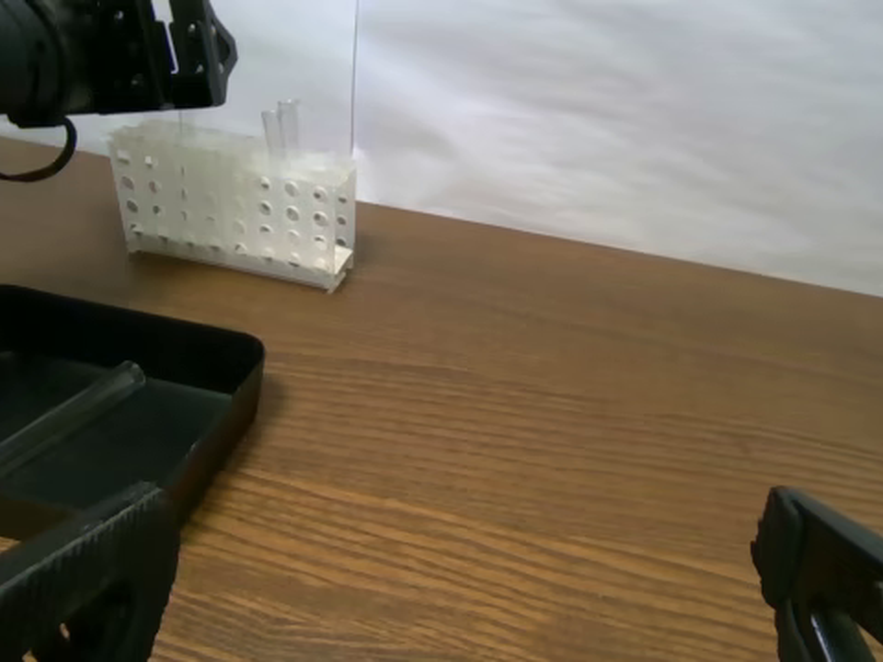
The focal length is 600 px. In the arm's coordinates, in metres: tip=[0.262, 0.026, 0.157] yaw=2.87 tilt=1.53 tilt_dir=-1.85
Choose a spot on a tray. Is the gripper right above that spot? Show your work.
Tray: at (229, 359)
Where the gripper would land: below the image
Gap right in the image ≈ -0.124 m
Gap up in the image ≈ 0.223 m
Image right, in the arm's axes = (cos(yaw), sin(yaw)) = (cos(2.87), sin(2.87)) = (-0.963, 0.268)
Image up, in the arm's axes = (-sin(yaw), cos(yaw)) = (-0.268, -0.963)
Move = gap right * image right + gap up * image up = -0.124 * (-0.963, 0.268) + 0.223 * (-0.268, -0.963) = (0.060, -0.248) m
Goal = tip + move = (0.262, 0.026) + (0.060, -0.248) = (0.322, -0.222) m
Distance to move = sqrt(0.060^2 + (-0.248)^2) = 0.255 m
Lined up (within 0.02 m)? 0.255 >= 0.02, so no
